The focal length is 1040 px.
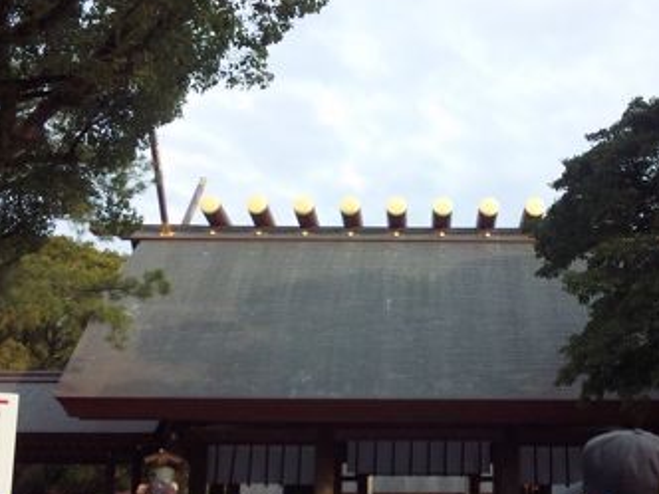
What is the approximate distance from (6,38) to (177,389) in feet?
23.4

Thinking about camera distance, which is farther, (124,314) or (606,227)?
(124,314)

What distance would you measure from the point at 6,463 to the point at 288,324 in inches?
383

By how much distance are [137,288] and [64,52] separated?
268 inches

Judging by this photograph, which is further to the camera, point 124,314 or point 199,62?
point 124,314

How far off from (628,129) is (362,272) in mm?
8010

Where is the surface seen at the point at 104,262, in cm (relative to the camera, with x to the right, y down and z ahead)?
(-568, 44, 2726)

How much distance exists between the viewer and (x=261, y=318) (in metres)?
18.8

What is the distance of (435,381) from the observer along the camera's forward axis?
15.6m

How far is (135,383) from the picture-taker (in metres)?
15.9

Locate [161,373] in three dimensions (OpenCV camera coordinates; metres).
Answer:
(-2.59, 1.98, 16.41)

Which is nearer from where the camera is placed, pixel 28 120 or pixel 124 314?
pixel 28 120

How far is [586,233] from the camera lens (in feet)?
45.1

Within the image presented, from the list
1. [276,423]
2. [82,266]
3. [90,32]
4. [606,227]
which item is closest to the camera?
[90,32]

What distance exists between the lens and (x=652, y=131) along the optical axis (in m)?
13.4

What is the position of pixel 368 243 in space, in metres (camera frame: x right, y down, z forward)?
(0.82, -0.08, 22.06)

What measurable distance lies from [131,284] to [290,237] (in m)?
5.89

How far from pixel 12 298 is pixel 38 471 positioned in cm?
603

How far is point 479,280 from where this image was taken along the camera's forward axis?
20.2 meters

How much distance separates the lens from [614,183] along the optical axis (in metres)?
13.5

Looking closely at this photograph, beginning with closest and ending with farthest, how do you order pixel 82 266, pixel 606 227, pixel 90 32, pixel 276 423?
pixel 90 32, pixel 606 227, pixel 276 423, pixel 82 266

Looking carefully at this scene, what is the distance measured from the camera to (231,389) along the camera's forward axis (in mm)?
15690

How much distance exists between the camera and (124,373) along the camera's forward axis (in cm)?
1645
